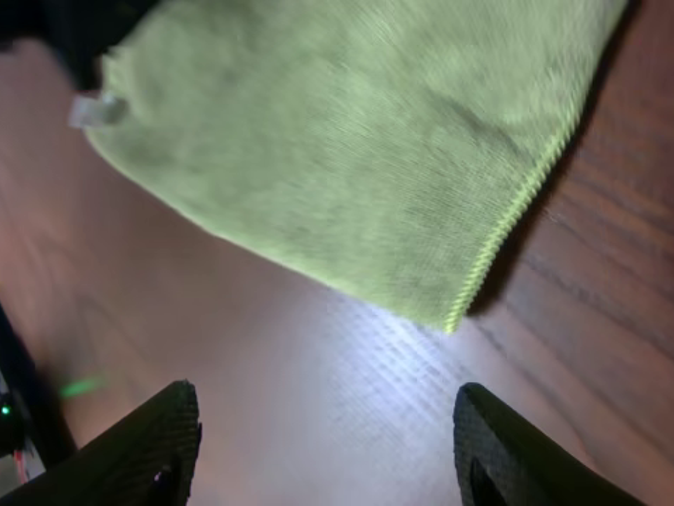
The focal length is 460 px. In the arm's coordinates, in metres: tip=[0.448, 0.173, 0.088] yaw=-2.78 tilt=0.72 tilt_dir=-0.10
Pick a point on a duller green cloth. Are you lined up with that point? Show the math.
Duller green cloth: at (344, 127)
Going straight down, the gripper lands at: (485, 317)
Offset right in the picture ~ -0.065 m
Offset up in the picture ~ 0.075 m
Picture right, in the arm's axes = (cos(yaw), sin(yaw)) = (cos(-2.78), sin(-2.78)) = (-0.935, -0.354)
Picture up, in the arm's axes = (-sin(yaw), cos(yaw)) = (0.354, -0.935)
Move = offset right * picture right + offset up * picture up = -0.065 * (-0.935, -0.354) + 0.075 * (0.354, -0.935) = (0.087, -0.047) m
Target = tip + move = (0.448, 0.173) + (0.087, -0.047) = (0.535, 0.126) m
Length of the move = sqrt(0.087**2 + (-0.047)**2) = 0.099 m
Lined up (within 0.02 m)? 0.099 >= 0.02, so no
